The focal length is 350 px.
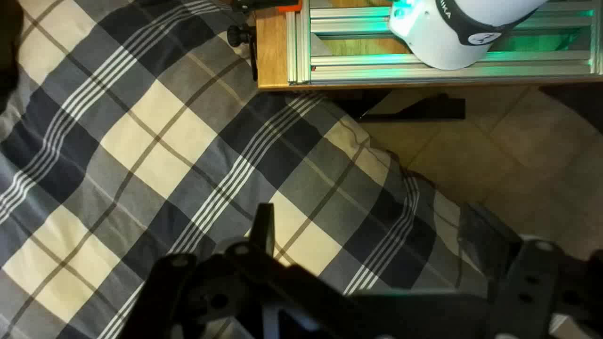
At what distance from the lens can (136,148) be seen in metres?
0.652

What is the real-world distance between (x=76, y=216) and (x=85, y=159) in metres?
0.112

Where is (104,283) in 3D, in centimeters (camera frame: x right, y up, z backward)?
(-38.2, -21.5, -66.4)

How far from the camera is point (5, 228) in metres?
0.658

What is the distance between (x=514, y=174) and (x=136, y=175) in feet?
4.539

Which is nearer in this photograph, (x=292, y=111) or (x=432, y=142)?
(x=292, y=111)

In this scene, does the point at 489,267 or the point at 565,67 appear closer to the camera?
the point at 489,267

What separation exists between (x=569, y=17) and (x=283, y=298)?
66.7 cm

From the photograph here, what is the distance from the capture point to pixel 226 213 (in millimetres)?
652

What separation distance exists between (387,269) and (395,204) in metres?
0.123

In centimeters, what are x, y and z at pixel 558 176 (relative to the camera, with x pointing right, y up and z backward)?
(102.3, -2.1, -138.7)

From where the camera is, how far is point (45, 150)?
25.93 inches

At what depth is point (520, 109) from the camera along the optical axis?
1381 millimetres

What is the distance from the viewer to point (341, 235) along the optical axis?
641 mm

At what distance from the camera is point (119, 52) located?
65.6 cm

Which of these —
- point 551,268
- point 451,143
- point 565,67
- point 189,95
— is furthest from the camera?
point 451,143

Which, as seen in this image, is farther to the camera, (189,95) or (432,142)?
(432,142)

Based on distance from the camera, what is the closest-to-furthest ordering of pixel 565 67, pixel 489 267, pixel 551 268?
pixel 551 268, pixel 489 267, pixel 565 67

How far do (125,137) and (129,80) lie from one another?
0.109 metres

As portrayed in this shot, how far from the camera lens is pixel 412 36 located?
1.671ft

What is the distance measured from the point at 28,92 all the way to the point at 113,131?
0.180 meters

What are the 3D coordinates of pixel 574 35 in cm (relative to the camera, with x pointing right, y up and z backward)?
(42.7, 21.5, -54.5)

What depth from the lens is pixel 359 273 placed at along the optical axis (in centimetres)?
63.7
